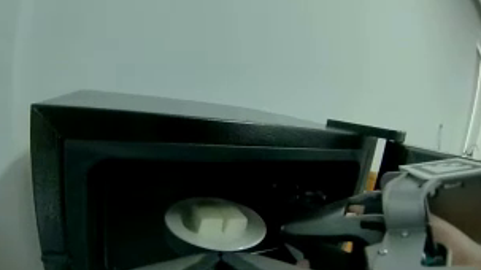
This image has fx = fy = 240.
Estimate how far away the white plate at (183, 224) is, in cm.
35.4
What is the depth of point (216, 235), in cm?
32.0
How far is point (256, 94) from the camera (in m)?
0.751
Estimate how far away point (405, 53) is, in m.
1.093
